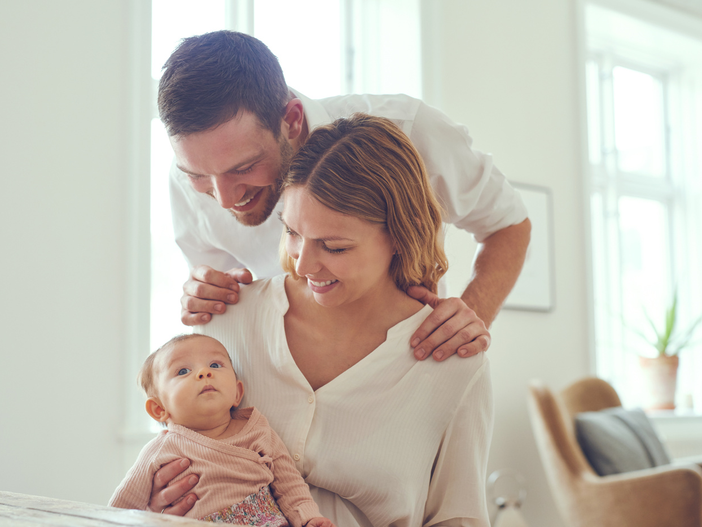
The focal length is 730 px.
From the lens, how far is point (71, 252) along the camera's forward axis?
9.02 ft

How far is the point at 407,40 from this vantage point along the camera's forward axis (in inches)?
157

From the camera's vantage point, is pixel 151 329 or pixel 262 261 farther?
pixel 151 329

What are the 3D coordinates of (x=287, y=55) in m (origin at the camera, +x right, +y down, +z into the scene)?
(-0.33, -1.09, 3.80)

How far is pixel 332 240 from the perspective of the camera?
1.34m

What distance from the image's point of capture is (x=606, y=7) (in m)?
4.92

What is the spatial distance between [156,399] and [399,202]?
0.63 metres

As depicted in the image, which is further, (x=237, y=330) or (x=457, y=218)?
(x=457, y=218)

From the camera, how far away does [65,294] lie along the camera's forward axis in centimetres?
272

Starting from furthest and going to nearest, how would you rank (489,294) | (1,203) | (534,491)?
1. (534,491)
2. (1,203)
3. (489,294)

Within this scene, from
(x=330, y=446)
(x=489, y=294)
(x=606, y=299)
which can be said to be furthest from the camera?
(x=606, y=299)

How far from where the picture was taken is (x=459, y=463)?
1.38 m

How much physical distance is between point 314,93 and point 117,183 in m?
1.39

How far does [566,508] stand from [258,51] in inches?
106

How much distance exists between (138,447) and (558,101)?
326 centimetres

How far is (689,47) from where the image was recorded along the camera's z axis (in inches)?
220

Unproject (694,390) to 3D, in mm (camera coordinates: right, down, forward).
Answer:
(2640, 972, 5633)

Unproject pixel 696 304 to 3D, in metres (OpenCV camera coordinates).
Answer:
(2.67, 0.31, 5.67)

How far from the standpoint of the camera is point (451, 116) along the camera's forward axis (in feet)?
13.1

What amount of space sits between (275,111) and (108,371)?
1580 millimetres

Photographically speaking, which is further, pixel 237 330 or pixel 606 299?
pixel 606 299

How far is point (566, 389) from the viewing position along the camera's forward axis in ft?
13.0

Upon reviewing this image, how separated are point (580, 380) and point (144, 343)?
237cm
